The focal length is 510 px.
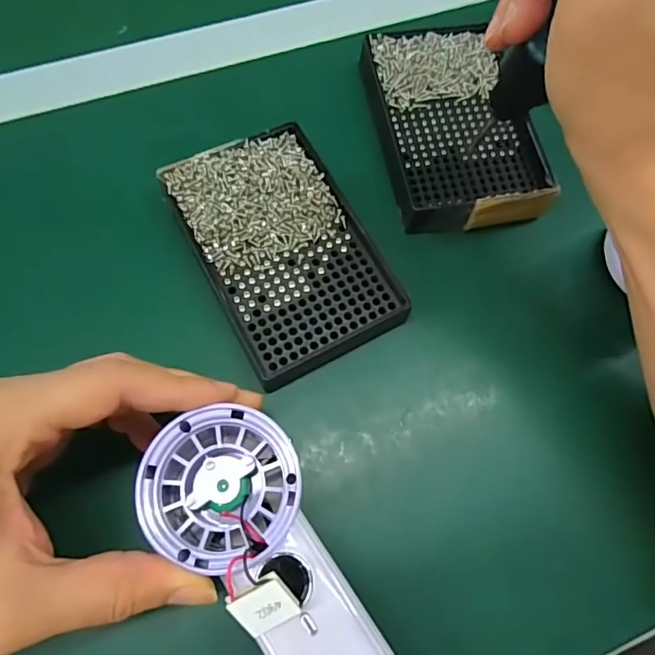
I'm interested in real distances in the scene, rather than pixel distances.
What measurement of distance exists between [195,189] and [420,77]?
16.2cm

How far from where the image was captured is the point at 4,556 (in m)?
0.16

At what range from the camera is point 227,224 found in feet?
0.91

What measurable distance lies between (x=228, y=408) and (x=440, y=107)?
0.23 meters

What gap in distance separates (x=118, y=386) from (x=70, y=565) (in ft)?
0.20

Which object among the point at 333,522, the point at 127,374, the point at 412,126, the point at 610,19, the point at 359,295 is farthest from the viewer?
the point at 412,126

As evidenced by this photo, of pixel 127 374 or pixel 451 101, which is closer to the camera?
pixel 127 374

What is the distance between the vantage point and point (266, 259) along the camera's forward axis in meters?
0.28

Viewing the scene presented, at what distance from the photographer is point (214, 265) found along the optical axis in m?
0.28

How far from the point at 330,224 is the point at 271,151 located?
0.06 metres

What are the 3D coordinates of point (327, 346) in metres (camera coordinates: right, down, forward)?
(0.000, 0.010, 0.267)

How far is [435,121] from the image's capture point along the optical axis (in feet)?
1.04

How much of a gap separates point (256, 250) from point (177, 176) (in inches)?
2.41

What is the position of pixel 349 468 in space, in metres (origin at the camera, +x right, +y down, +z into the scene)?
(0.011, 0.071, 0.258)

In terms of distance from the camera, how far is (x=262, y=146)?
0.966 ft

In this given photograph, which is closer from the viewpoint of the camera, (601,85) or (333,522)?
(601,85)

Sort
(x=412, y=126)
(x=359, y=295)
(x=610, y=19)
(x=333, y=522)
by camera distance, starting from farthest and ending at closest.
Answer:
(x=412, y=126) > (x=359, y=295) > (x=333, y=522) > (x=610, y=19)

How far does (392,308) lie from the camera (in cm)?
27.4

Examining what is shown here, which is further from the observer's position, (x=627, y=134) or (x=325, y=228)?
(x=325, y=228)

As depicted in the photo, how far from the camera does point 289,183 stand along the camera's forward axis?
0.29 metres

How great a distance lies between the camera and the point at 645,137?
0.17m

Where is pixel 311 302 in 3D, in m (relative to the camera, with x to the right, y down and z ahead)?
(-0.009, -0.013, 0.272)

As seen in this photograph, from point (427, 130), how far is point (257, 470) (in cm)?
22.8
